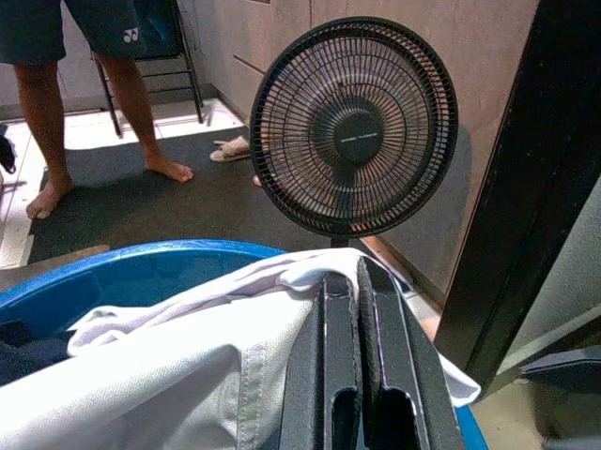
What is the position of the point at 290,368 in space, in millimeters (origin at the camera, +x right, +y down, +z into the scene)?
(-3, 29, 77)

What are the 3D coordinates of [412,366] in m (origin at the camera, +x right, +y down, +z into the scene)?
(0.020, 0.027, 0.072)

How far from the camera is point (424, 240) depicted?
874 mm

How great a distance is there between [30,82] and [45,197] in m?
0.343

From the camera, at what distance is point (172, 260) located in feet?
0.919

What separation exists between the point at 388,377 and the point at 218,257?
227mm

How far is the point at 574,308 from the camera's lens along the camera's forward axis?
766 millimetres

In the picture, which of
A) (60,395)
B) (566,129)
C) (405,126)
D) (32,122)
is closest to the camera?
(60,395)

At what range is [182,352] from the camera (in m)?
0.092

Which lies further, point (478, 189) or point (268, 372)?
point (478, 189)

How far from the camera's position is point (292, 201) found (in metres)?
0.609

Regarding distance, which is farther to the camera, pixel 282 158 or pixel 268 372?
pixel 282 158

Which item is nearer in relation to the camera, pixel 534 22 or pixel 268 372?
pixel 268 372

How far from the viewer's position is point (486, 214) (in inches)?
24.96

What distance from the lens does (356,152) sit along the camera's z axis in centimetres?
59.9

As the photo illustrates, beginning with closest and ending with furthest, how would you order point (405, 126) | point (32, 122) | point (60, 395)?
1. point (60, 395)
2. point (405, 126)
3. point (32, 122)

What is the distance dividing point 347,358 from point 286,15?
1299mm

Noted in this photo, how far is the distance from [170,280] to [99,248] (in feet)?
2.994

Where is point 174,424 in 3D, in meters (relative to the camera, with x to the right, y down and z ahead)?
(-0.034, 0.051, 0.098)

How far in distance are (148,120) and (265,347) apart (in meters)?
1.406

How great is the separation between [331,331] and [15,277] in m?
1.164

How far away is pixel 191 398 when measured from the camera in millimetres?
97

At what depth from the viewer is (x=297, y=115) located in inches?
22.46
